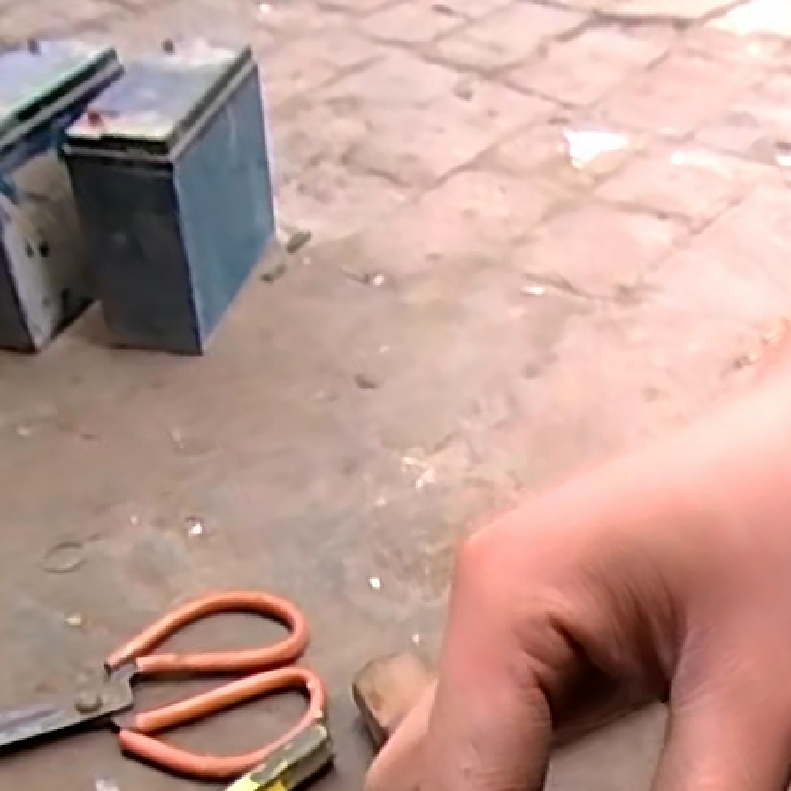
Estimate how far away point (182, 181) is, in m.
0.758
